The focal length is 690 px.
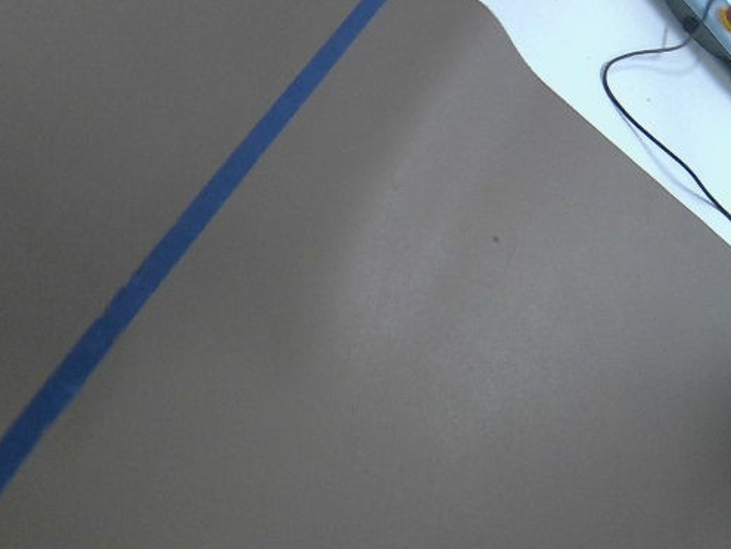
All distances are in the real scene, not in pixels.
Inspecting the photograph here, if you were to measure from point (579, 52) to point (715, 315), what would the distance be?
302 mm

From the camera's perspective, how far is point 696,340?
383 mm

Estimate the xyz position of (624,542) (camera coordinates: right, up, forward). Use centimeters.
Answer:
(12.1, -12.5, 31.4)

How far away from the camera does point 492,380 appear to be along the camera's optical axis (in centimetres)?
31.3

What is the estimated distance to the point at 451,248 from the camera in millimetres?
329

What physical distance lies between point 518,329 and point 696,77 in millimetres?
483

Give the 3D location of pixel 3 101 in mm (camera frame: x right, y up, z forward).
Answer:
(-134, 64, 260)

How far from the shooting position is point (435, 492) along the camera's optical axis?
0.28 metres

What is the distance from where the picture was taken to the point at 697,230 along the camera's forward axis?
418 millimetres

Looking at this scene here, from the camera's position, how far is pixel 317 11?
343 mm

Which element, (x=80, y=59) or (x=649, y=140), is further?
(x=649, y=140)

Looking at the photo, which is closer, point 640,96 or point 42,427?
point 42,427

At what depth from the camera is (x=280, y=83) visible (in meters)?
0.32

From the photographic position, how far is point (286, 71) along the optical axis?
0.32 metres

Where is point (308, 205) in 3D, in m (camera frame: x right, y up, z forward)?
(-0.025, 0.030, 0.302)

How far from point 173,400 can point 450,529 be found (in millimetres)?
123

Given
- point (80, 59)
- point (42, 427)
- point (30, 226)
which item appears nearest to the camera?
point (42, 427)

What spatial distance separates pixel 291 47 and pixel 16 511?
0.739 ft

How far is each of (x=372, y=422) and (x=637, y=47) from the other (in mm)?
524

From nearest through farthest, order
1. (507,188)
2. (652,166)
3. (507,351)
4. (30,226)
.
(30,226)
(507,351)
(507,188)
(652,166)

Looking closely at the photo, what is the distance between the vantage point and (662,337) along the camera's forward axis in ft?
1.22

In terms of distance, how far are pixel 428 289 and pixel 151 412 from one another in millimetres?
133

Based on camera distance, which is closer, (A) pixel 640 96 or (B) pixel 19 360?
(B) pixel 19 360
